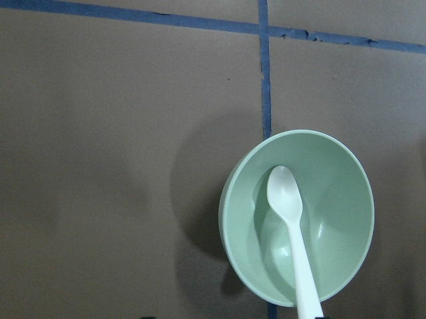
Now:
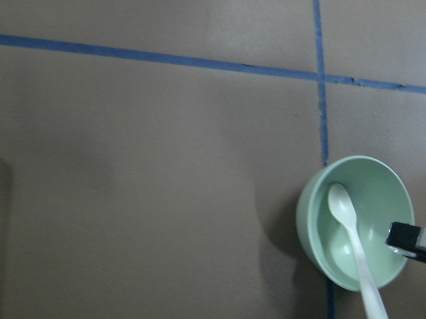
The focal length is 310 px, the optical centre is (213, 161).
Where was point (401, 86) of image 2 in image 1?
[370, 41]
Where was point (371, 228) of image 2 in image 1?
[321, 222]
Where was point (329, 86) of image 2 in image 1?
[274, 42]
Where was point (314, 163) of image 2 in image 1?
[253, 141]
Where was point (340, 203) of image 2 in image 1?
[283, 190]
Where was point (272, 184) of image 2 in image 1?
[195, 168]
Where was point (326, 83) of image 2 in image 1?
[271, 37]
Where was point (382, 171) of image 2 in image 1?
[333, 150]
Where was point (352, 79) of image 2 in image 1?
[306, 32]
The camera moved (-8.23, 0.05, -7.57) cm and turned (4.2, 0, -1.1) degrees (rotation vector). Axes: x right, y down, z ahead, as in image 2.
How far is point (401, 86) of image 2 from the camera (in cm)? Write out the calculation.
In image 1: (370, 41)
Lens distortion: small
Without the rotation = (370, 41) rotated by (-4.2, 0, 1.1) degrees = (368, 69)
Parallax in x = 368 - 401 = -33 px
Pixels from centre = 368 - 213 = 155 px
Depth = (focal length * move right - pixels from centre * move ahead) / parallax = (310 * (-8.23) - 155 * (-7.57)) / (-33) = (-2551.3 - (-1173.35)) / (-33) = -1377.95 / (-33) = 41.8 cm
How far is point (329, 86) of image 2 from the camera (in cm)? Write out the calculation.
In image 1: (274, 42)
Lens distortion: small
Without the rotation = (274, 42) rotated by (-4.2, 0, 1.1) degrees = (274, 69)
Parallax in x = 274 - 329 = -55 px
Pixels from centre = 274 - 213 = 61 px
Depth = (focal length * move right - pixels from centre * move ahead) / parallax = (310 * (-8.23) - 61 * (-7.57)) / (-55) = (-2551.3 - (-461.77)) / (-55) = -2089.53 / (-55) = 38.0 cm
